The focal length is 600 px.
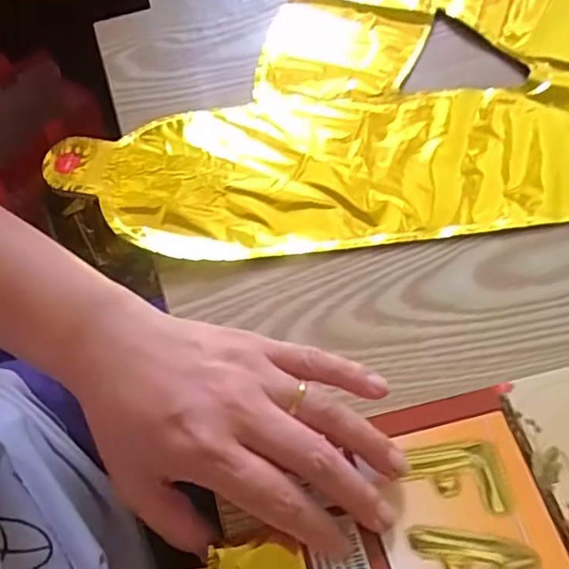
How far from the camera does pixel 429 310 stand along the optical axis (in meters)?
0.325

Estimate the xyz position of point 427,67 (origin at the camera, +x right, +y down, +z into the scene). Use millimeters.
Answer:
(88, -142, 408)

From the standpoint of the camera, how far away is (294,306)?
32.1cm

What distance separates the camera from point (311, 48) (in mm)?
398

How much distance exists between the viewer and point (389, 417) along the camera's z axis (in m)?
0.296

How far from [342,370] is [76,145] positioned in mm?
209

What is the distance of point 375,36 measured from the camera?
15.87 inches

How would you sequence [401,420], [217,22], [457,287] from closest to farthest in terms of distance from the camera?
[401,420]
[457,287]
[217,22]

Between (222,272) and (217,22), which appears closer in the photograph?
(222,272)

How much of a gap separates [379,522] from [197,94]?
270mm

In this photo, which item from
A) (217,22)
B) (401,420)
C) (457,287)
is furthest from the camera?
(217,22)

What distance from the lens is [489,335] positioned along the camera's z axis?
32.2 cm

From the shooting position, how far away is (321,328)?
31.6cm

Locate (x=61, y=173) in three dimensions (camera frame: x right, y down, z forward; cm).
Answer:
(-13.5, -6.6, 33.9)

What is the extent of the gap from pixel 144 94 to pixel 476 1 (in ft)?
0.808

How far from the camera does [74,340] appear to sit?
0.256 metres

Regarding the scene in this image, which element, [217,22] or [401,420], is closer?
[401,420]

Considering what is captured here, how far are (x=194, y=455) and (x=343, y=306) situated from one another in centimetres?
12.3

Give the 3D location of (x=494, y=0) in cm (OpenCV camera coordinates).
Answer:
(14.2, -20.1, 44.9)

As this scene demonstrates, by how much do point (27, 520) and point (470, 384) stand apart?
246 millimetres

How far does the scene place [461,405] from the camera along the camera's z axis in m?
0.301

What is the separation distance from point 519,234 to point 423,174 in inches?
2.42
